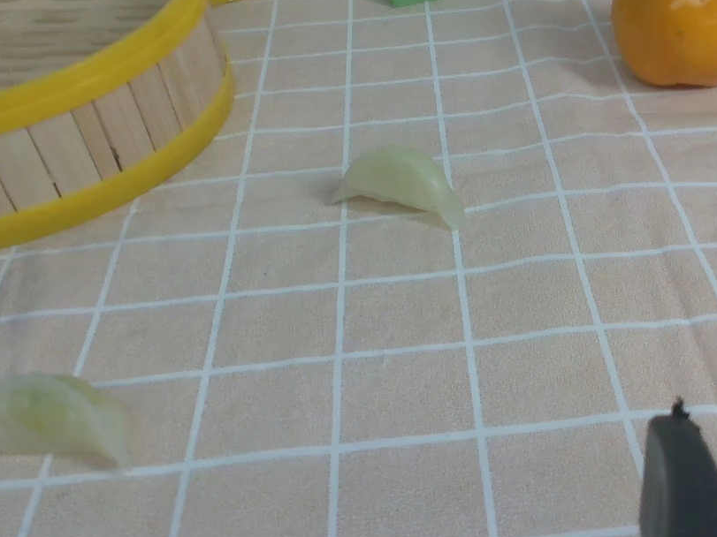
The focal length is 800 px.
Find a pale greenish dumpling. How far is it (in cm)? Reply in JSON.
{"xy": [397, 174], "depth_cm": 35.1}
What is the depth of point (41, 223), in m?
0.356
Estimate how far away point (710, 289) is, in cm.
30.9
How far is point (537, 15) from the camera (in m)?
0.488
